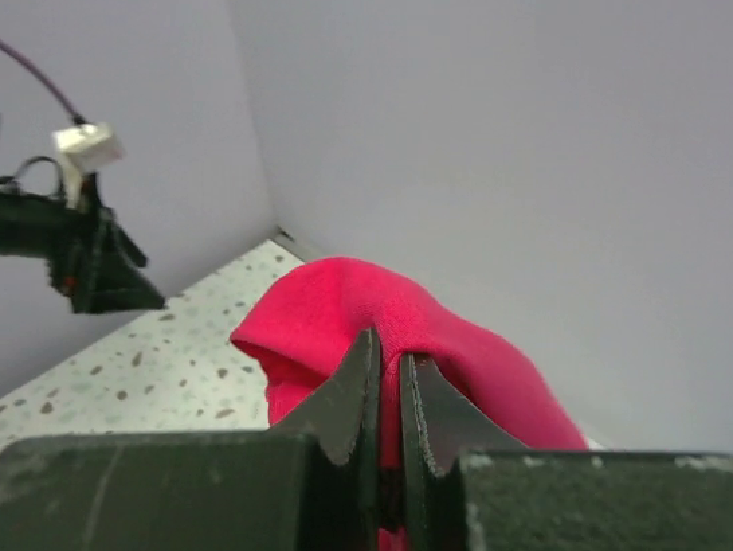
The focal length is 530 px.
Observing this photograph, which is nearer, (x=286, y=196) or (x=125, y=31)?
(x=125, y=31)

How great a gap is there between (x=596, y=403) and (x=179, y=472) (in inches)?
28.07

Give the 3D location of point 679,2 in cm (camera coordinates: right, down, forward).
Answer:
(23.7, -20.7, 38.4)

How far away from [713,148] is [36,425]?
0.896 m

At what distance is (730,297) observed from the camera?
465 millimetres

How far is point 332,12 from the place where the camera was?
0.664m

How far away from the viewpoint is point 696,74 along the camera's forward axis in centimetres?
39.9

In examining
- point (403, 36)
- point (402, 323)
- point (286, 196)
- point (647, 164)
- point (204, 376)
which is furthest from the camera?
point (286, 196)

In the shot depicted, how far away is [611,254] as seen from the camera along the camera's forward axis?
0.537 m

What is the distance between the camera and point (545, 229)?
22.96 inches

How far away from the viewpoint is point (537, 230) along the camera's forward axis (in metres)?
0.594

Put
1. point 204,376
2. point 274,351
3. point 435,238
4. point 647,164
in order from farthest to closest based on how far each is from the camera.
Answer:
point 204,376 > point 435,238 > point 647,164 > point 274,351

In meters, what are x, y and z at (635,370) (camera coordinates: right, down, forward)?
(0.309, 0.109, 0.587)

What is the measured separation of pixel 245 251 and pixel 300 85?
391 mm

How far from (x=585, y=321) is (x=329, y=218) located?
1.549 feet

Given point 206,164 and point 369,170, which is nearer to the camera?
point 369,170

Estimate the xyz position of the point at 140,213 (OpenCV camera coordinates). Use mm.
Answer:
(-367, -101, 877)

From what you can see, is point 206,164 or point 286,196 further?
point 286,196

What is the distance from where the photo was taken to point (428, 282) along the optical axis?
31.39 inches

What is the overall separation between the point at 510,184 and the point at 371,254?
13.17 inches

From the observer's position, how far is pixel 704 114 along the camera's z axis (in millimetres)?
409

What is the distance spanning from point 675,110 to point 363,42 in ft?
1.232

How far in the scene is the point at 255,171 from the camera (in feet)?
3.277
